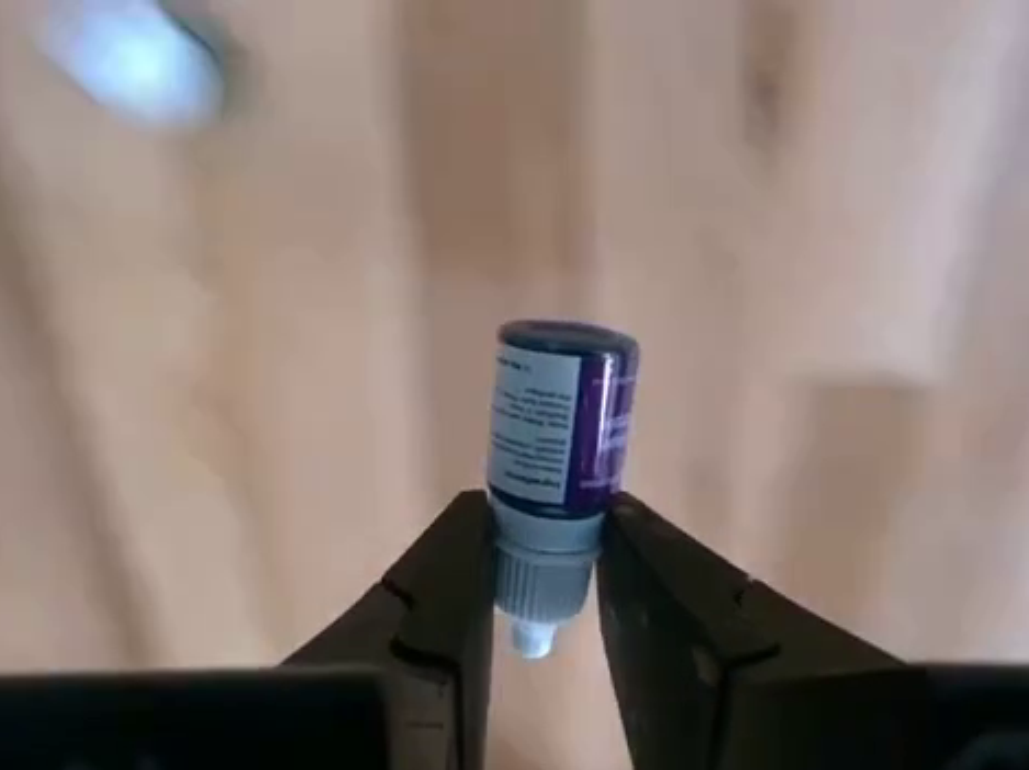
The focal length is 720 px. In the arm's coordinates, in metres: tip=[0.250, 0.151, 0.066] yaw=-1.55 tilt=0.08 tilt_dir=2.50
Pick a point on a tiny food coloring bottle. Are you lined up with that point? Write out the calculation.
Tiny food coloring bottle: at (560, 422)
Where the gripper would land: (550, 519)
Gap right in the picture ≈ -0.001 m
Gap up in the picture ≈ 0.020 m
Picture right, in the arm's axes = (cos(yaw), sin(yaw)) = (cos(-1.55), sin(-1.55)) = (0.021, -1.000)
Picture up, in the arm's axes = (-sin(yaw), cos(yaw)) = (1.000, 0.021)
Move = gap right × picture right + gap up × picture up = -0.001 × (0.021, -1.000) + 0.020 × (1.000, 0.021) = (0.020, 0.001) m
Target = tip + move = (0.250, 0.151) + (0.020, 0.001) = (0.270, 0.152) m
Distance to move = √(0.020² + 0.001²) = 0.02002 m
Lined up (within 0.02 m)? 0.02002 ≥ 0.02, so no
